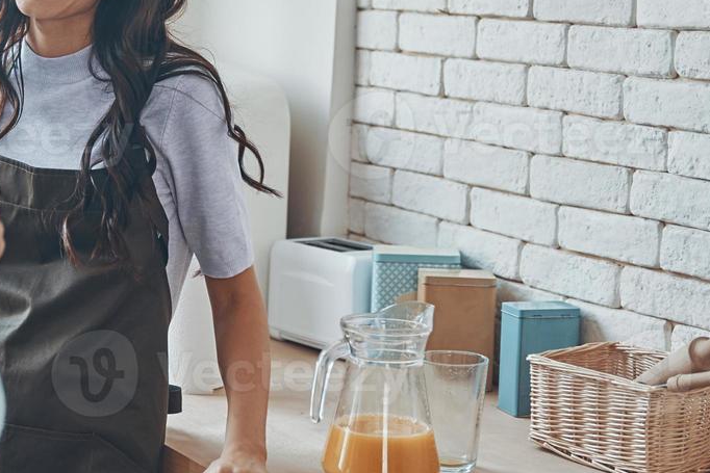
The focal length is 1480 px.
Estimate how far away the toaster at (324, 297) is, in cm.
264.8
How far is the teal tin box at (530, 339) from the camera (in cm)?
229.9
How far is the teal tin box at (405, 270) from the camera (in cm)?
252.3
